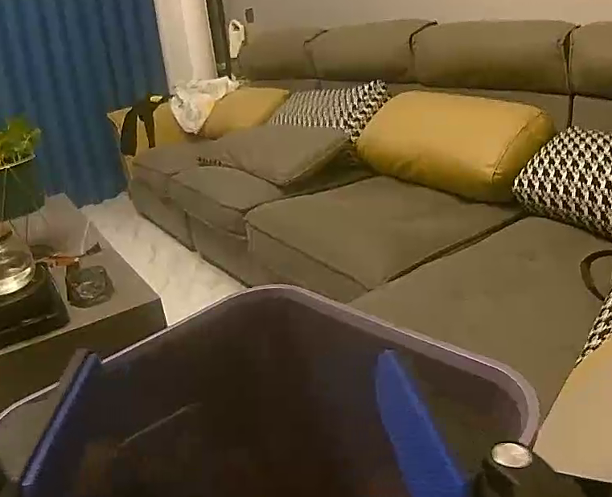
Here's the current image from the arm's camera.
Any trash bin in view? (yes/no)
Yes.
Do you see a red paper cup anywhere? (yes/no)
No.
